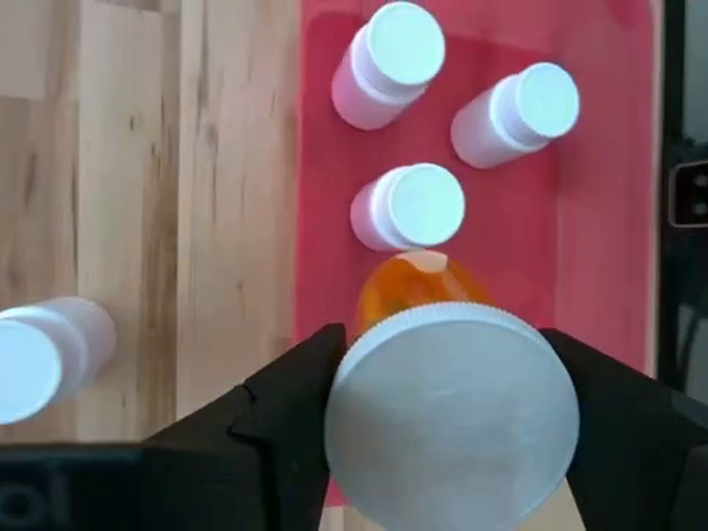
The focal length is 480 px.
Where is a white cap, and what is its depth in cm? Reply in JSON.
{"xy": [452, 407], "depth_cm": 8.3}
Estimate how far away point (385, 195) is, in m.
0.20
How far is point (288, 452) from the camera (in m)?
0.07
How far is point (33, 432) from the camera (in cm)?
22.2
